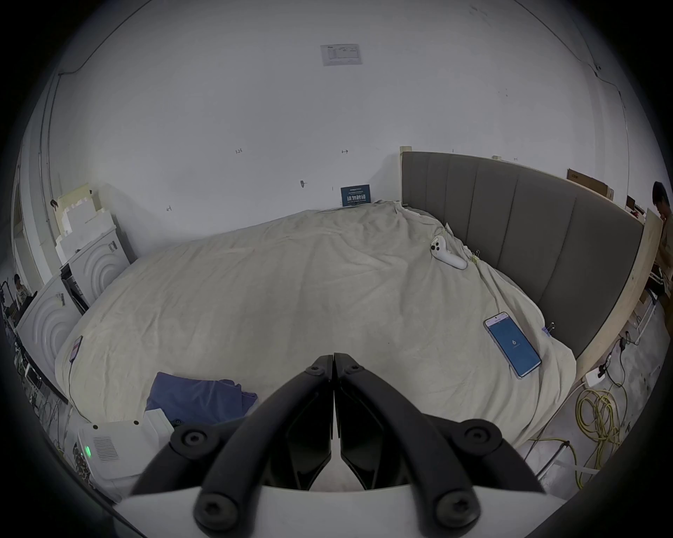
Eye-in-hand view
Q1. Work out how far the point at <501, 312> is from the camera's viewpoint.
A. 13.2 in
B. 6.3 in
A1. A

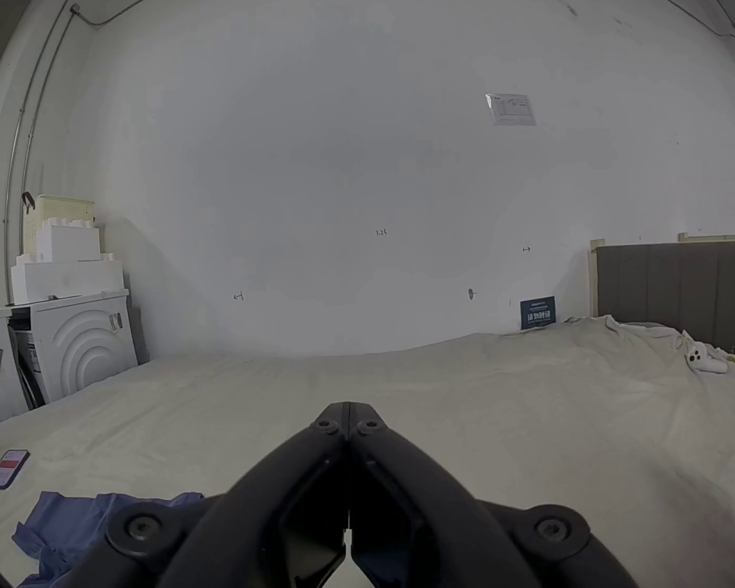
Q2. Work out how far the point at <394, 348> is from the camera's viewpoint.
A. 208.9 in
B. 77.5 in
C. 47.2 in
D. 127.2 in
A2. C

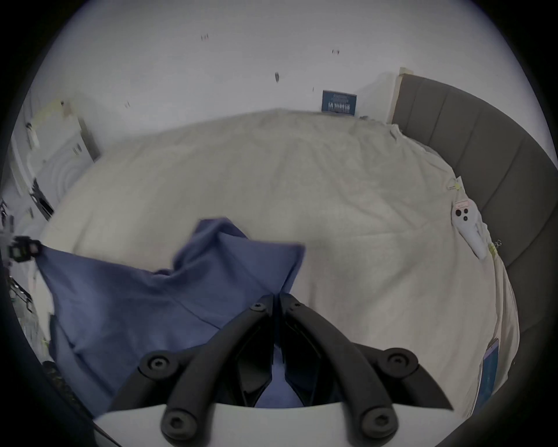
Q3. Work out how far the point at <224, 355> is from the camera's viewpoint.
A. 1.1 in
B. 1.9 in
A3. B

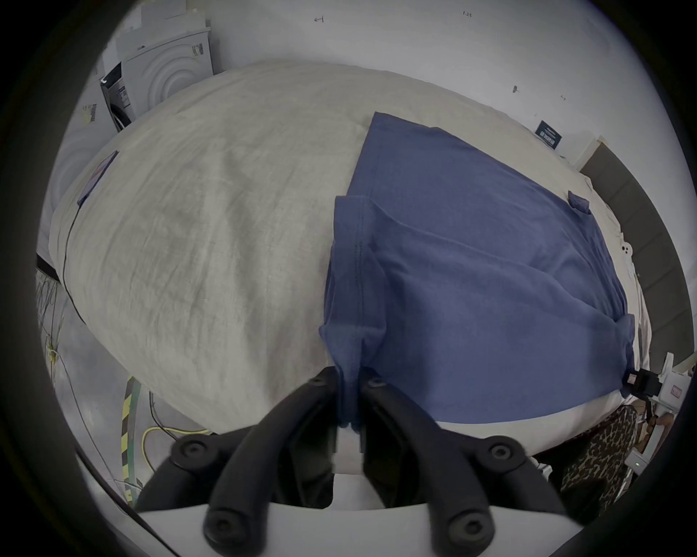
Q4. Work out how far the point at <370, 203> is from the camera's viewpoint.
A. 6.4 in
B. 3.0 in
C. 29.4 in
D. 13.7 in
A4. A

